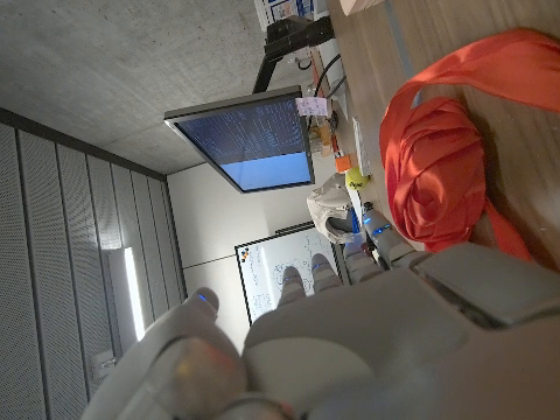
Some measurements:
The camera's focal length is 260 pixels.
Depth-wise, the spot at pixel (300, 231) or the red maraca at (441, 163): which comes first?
The red maraca at (441, 163).

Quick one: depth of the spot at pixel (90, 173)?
1775 mm.

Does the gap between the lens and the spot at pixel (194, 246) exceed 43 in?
Yes.

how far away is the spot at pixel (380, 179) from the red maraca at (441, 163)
317 mm.

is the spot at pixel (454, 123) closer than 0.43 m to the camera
Yes.

